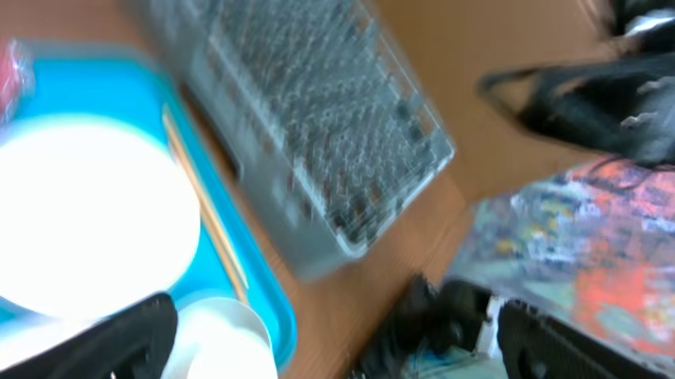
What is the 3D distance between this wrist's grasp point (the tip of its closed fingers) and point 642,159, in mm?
240

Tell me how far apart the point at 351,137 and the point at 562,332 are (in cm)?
59.6

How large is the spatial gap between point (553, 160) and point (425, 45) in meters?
0.426

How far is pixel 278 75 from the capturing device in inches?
22.39

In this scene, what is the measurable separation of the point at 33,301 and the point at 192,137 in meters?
0.230

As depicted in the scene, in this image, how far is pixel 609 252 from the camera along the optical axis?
2.683 feet

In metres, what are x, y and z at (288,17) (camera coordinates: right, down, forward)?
(-0.096, -0.329, 0.645)

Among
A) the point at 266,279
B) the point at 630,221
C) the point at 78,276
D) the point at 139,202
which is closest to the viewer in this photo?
the point at 78,276

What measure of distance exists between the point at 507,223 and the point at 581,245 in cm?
17.5

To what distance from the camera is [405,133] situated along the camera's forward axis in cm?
79.8

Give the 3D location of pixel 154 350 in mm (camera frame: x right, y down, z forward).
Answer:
(-46, 39, 84)

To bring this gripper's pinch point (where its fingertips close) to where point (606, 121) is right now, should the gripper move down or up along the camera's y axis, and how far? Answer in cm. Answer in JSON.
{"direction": "up", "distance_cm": 8.0}

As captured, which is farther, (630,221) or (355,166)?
(630,221)

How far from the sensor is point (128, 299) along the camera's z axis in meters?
0.306

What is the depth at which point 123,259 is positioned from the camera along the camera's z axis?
0.324 meters

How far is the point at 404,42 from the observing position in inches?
35.95

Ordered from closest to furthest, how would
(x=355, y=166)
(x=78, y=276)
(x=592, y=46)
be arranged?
(x=78, y=276)
(x=355, y=166)
(x=592, y=46)

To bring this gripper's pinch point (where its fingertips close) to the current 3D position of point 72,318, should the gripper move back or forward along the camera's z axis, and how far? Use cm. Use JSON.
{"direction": "forward", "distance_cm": 17.3}

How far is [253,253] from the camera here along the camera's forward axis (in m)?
0.422

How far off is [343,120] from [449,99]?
1.277ft

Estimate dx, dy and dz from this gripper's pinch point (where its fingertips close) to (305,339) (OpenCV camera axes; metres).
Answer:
(-0.042, 0.156, 0.340)

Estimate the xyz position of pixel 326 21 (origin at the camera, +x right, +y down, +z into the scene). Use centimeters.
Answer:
(-2.7, -36.4, 73.2)

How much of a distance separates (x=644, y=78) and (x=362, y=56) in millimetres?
632

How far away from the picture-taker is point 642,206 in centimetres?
75.9

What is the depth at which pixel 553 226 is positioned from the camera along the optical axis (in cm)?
87.3

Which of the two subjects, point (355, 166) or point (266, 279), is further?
point (355, 166)
